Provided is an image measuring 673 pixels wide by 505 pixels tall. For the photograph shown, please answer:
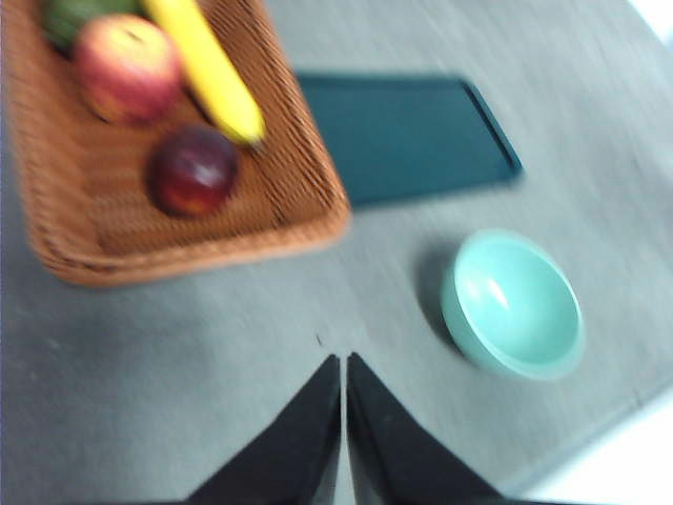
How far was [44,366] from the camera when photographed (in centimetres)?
28.5

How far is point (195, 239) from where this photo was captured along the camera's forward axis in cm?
34.9

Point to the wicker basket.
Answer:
(317, 179)

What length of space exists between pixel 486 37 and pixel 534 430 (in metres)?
0.519

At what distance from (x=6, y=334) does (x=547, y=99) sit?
648 millimetres

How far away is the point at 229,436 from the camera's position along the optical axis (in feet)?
1.005

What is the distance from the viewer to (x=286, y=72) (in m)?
0.387

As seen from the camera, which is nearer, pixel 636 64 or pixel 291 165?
pixel 291 165

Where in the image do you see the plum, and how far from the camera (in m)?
[191, 172], 0.309 m

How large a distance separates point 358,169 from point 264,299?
0.164m

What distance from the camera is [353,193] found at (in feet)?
1.425

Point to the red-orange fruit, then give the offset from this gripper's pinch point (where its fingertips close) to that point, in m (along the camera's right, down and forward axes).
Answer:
(127, 65), offset (-0.145, -0.154, 0.195)

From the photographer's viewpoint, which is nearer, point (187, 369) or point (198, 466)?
point (198, 466)

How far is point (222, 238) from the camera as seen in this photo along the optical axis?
1.173 ft

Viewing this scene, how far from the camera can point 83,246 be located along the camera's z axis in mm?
295

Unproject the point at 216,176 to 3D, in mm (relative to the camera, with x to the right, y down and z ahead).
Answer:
(-84, -51, 314)

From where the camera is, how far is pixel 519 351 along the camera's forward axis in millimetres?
402

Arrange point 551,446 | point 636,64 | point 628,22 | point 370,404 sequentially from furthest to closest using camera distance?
1. point 628,22
2. point 636,64
3. point 551,446
4. point 370,404

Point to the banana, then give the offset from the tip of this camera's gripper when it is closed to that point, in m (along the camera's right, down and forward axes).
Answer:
[207, 68], offset (-0.107, -0.174, 0.251)

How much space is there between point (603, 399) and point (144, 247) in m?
0.413

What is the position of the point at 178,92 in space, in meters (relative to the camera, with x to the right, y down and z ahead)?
(-0.123, -0.119, 0.354)
